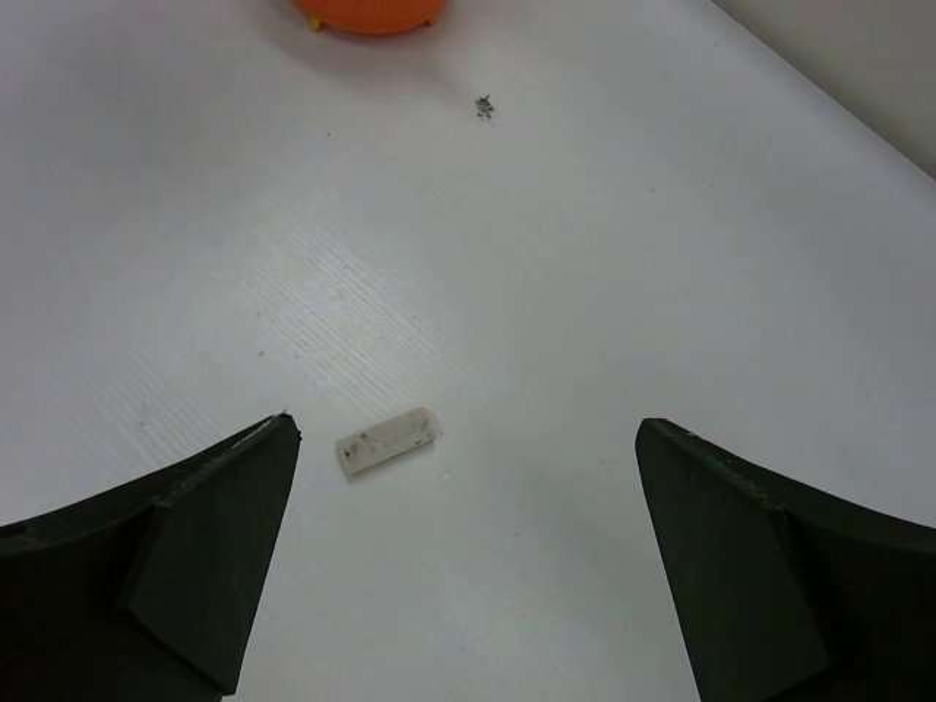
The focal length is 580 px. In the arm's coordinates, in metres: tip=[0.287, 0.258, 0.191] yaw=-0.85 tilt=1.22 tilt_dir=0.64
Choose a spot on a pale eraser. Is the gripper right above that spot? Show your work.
Pale eraser: at (411, 430)
Where the gripper would land: (403, 502)
Offset right in the picture ~ 0.003 m
Offset up in the picture ~ 0.040 m
Picture right, in the arm's axes = (cos(yaw), sin(yaw)) = (cos(-0.85), sin(-0.85)) = (0.660, -0.751)
Picture up, in the arm's axes = (-sin(yaw), cos(yaw)) = (0.751, 0.660)
Move = offset right * picture right + offset up * picture up = 0.003 * (0.660, -0.751) + 0.040 * (0.751, 0.660) = (0.032, 0.024) m
New position = tip + move = (0.287, 0.258) + (0.032, 0.024) = (0.319, 0.282) m
Length of the move = sqrt(0.032**2 + 0.024**2) = 0.040 m
Lined up (within 0.02 m)? 0.040 >= 0.02, so no
